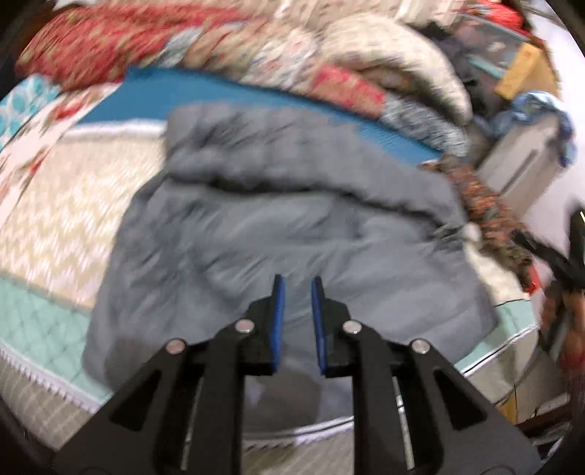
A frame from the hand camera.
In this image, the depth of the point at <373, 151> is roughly 320 mm.
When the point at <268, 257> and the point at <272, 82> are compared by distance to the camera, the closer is the point at <268, 257>.
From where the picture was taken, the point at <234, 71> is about 485 mm away.
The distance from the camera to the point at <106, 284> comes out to 127 mm.
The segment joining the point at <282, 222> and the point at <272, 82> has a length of 494 mm.
